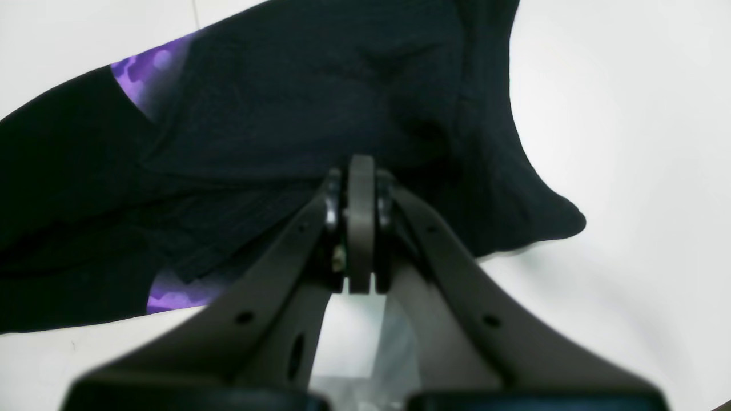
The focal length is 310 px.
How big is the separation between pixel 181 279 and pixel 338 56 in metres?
0.174

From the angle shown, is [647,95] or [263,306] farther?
[647,95]

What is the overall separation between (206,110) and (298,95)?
68 mm

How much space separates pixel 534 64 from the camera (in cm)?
18.3

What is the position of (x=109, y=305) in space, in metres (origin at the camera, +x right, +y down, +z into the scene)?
(-0.176, 0.069, 0.213)

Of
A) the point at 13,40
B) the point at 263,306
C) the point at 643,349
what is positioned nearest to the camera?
the point at 263,306

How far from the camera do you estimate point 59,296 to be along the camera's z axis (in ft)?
0.706

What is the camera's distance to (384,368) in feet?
0.614

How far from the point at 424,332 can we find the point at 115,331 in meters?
0.244

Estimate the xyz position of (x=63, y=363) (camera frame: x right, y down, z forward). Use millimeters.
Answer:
(-222, 116, 225)

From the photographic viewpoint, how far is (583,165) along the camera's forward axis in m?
0.175

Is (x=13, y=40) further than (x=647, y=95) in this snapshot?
Yes

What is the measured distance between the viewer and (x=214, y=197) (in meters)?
0.202

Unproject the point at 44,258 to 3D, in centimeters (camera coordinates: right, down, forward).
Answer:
(-22.5, 3.7, 21.6)

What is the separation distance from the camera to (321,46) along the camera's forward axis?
186mm

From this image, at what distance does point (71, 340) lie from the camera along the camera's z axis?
0.734ft

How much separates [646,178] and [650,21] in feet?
0.294

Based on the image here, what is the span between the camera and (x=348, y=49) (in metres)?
0.184

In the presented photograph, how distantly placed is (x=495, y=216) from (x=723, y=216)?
0.385 ft

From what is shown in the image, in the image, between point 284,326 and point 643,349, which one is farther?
point 643,349

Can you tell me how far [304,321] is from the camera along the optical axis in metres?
0.075

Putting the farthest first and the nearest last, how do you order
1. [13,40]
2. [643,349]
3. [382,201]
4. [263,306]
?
[13,40], [643,349], [382,201], [263,306]

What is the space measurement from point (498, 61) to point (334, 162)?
114mm
